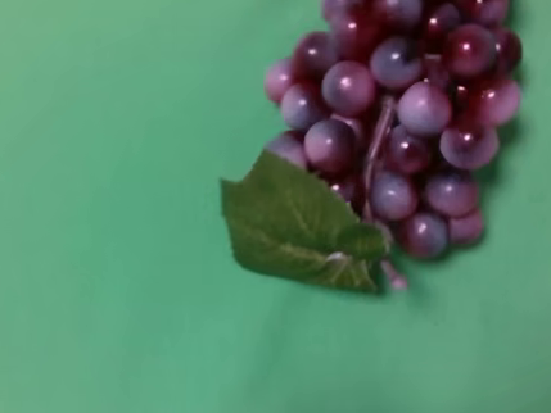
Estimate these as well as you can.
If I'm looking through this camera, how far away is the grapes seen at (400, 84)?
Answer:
about 11.0 in
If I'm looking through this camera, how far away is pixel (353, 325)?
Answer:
about 12.6 in
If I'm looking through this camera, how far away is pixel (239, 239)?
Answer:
about 11.7 in
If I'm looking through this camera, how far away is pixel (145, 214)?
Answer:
about 12.6 in
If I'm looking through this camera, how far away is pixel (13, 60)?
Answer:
about 12.6 in
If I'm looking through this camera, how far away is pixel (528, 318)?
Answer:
about 12.7 in
